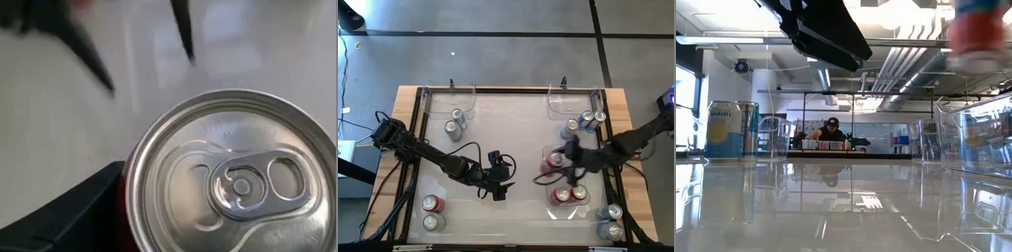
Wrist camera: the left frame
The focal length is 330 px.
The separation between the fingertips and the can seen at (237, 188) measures 2cm.
